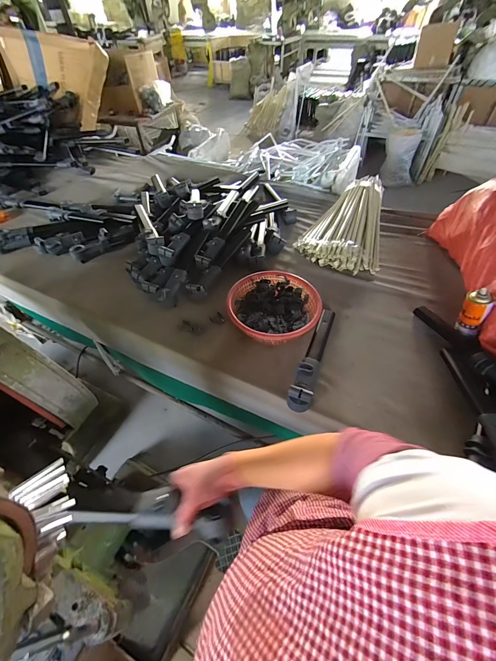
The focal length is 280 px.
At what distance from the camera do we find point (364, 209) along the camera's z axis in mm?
1319

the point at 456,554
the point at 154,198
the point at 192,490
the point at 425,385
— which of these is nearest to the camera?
the point at 456,554

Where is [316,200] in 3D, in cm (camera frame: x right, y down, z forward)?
(37.7, -71.4, 152.4)

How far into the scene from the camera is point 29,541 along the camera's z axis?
0.760 ft

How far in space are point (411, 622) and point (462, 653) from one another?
0.87 inches

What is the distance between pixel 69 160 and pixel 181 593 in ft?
7.77

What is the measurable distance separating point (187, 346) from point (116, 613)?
2.027ft

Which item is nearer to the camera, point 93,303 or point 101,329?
point 101,329

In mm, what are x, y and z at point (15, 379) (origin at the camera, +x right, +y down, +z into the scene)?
(-406, 86, 484)

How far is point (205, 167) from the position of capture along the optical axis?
71.23 inches

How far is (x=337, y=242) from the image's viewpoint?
1.16 metres

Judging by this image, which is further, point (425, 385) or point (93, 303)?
point (93, 303)

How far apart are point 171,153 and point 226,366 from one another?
1809 millimetres

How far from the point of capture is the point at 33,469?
1.897 ft

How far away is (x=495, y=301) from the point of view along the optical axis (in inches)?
31.93

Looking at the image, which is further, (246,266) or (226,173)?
(226,173)

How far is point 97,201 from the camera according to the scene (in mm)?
1556

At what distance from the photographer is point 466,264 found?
966 mm

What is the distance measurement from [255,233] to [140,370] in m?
0.83

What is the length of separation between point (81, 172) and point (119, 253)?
1.05m

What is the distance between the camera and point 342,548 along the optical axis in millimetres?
193

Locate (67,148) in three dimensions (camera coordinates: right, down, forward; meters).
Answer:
(-1.270, -1.284, 1.951)

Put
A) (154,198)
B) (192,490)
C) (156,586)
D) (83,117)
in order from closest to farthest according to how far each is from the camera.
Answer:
(192,490), (156,586), (154,198), (83,117)
